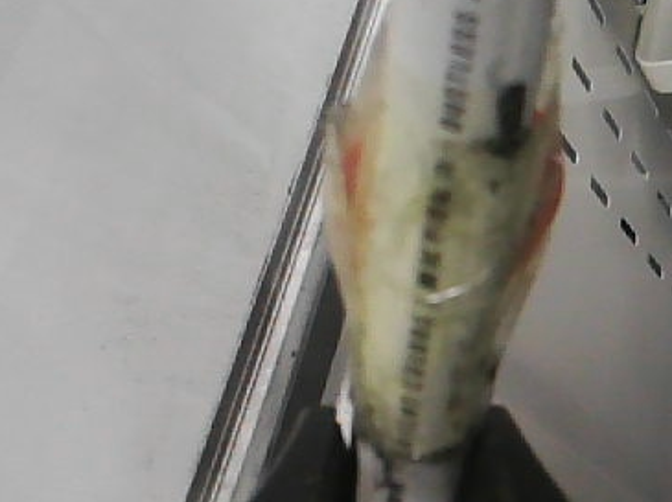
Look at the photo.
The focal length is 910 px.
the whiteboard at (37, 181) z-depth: 0.176 m
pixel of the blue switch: no blue switch in this image
